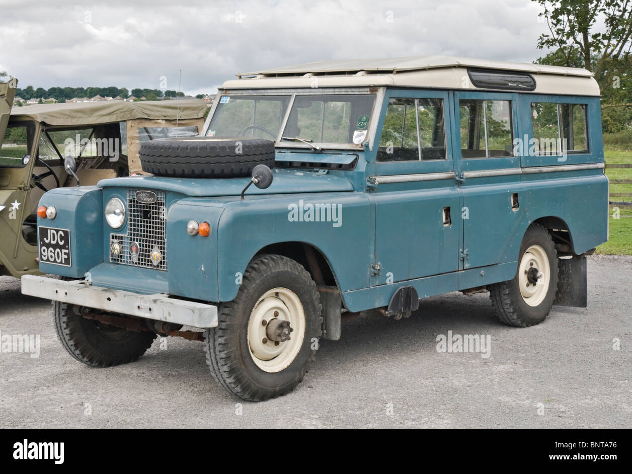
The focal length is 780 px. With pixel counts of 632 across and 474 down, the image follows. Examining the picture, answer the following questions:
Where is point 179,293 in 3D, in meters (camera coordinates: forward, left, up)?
(5.25, 0.92, -0.38)

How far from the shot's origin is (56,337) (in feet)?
25.1

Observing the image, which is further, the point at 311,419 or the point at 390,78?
the point at 390,78

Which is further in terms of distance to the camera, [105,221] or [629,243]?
[629,243]

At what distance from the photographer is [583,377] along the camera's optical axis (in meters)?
6.24

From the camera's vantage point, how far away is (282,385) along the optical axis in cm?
566

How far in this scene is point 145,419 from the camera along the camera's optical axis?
206 inches

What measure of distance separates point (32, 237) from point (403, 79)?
5.11 metres

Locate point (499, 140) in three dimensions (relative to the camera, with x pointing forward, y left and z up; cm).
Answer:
(758, -179, 94)

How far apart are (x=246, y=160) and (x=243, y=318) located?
1224 millimetres

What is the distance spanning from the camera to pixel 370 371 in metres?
6.40

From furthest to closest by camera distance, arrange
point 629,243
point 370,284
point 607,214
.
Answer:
point 629,243, point 607,214, point 370,284

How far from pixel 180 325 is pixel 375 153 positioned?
6.77 feet

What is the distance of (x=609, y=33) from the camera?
15086 mm

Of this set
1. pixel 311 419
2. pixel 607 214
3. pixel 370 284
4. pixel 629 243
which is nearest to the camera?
pixel 311 419

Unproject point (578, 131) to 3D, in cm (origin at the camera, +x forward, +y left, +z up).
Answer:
(853, -288, 116)

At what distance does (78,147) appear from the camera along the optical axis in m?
10.8

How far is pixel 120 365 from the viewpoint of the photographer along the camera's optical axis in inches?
261

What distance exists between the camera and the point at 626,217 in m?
16.9

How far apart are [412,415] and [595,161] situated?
4681 millimetres

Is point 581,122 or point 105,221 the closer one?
point 105,221

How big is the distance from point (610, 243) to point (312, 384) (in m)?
9.49
